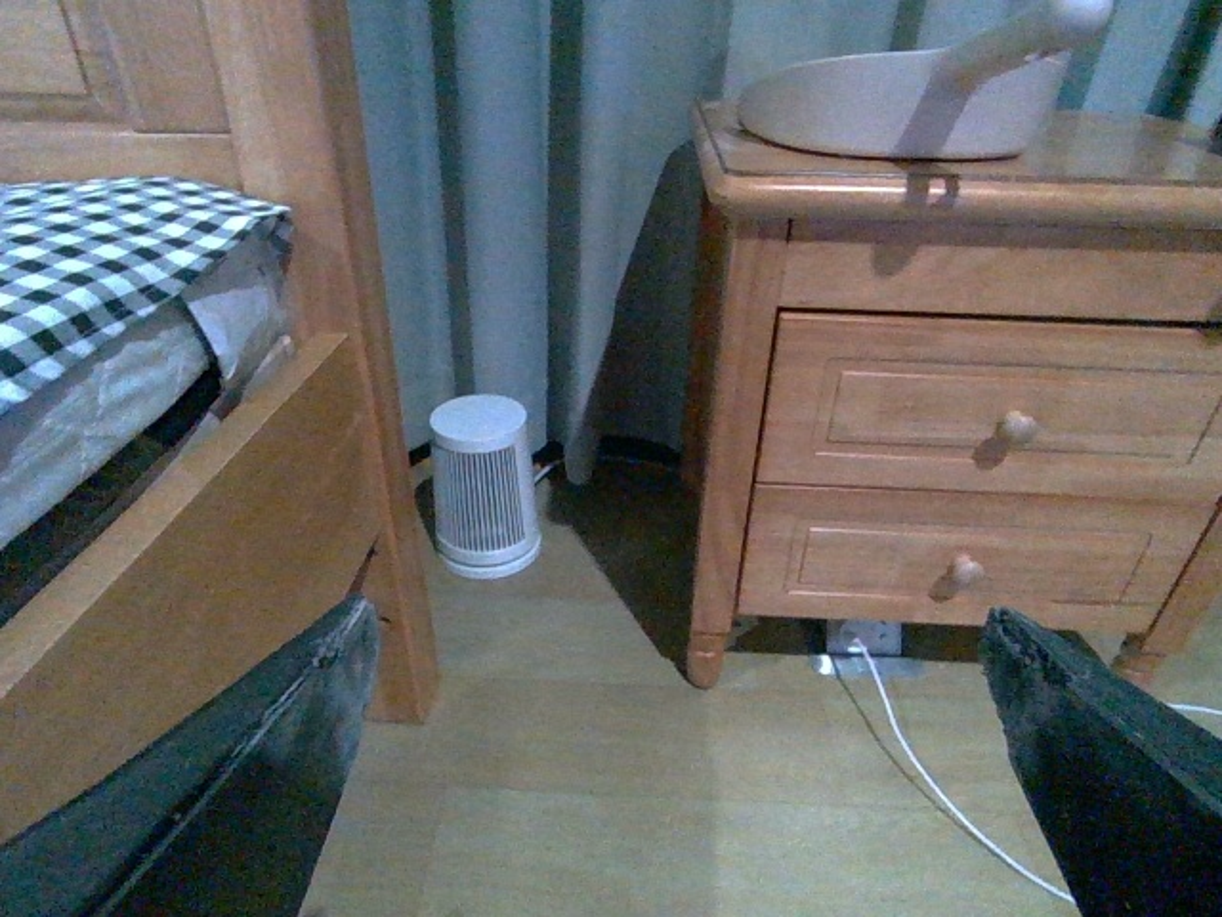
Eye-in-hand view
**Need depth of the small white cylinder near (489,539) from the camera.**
91.1 centimetres, roughly.

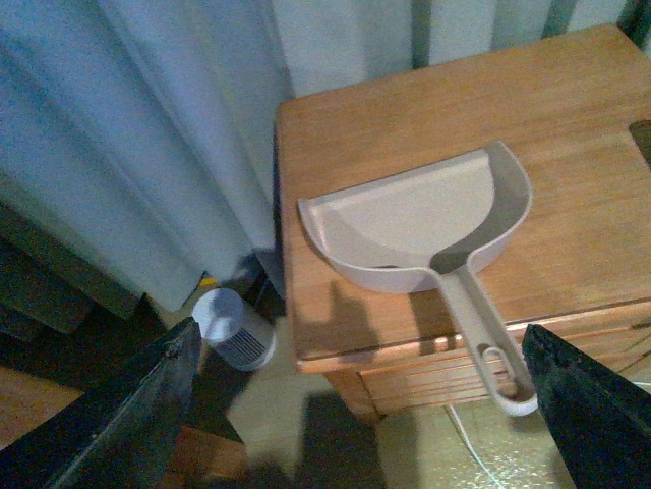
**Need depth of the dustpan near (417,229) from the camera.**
42.8 centimetres, roughly.

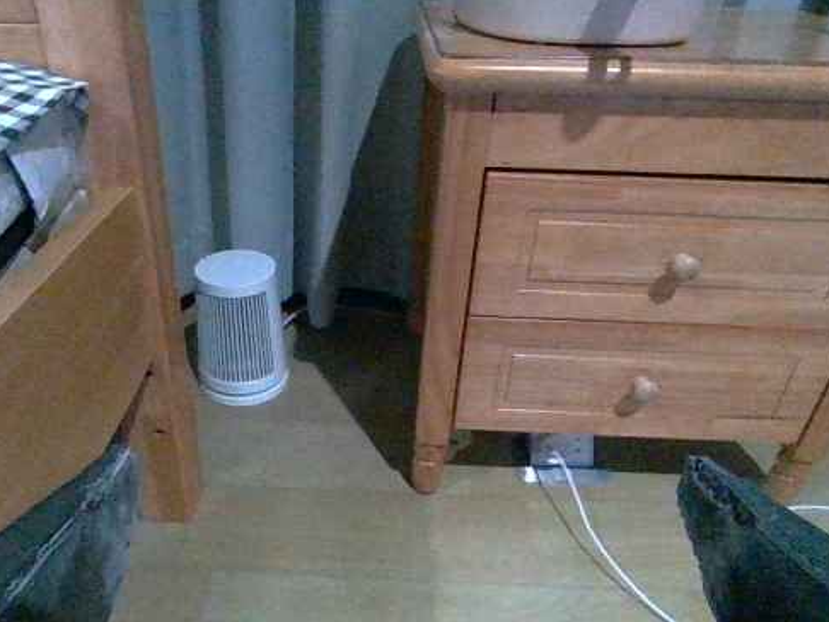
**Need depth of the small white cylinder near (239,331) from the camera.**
93.6 centimetres, roughly.

